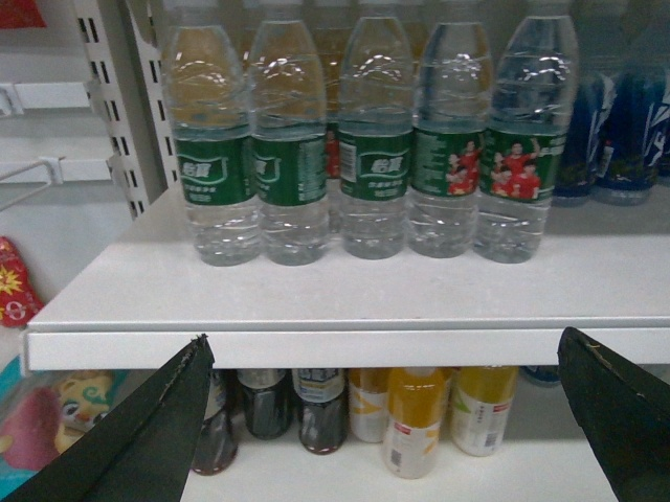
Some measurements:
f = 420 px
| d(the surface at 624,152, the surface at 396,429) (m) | 0.409 |
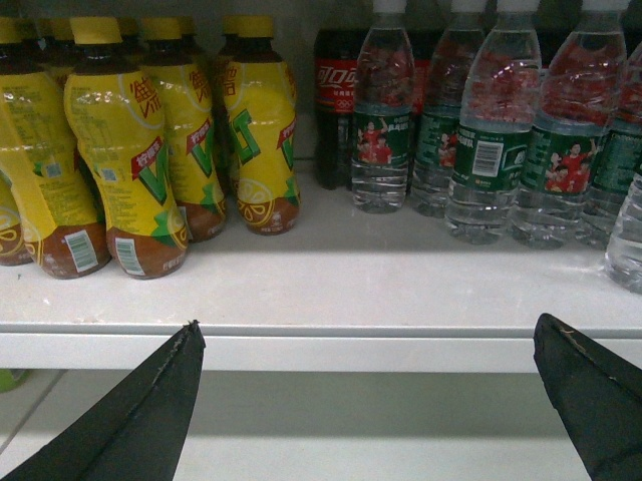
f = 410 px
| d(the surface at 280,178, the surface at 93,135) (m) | 0.165 |
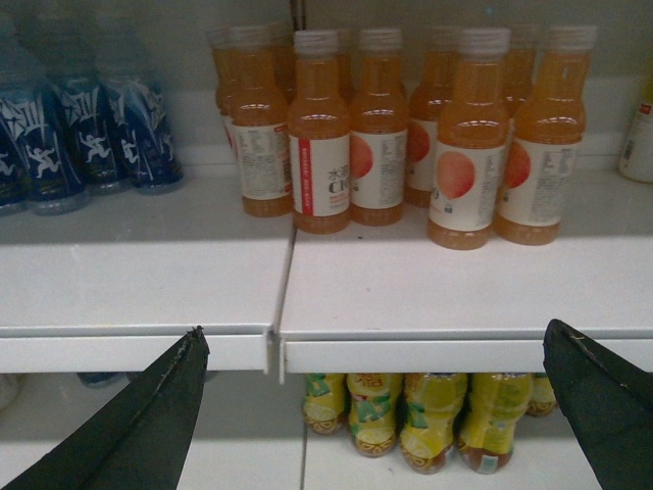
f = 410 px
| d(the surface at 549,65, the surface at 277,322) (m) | 0.318 |
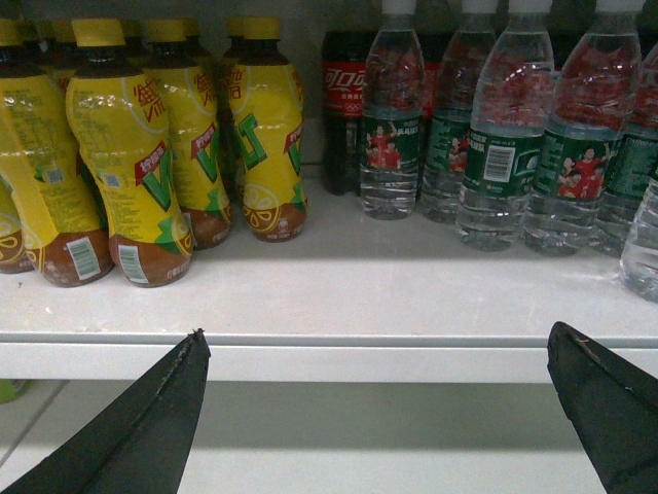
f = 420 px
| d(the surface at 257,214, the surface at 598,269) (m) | 0.331 |
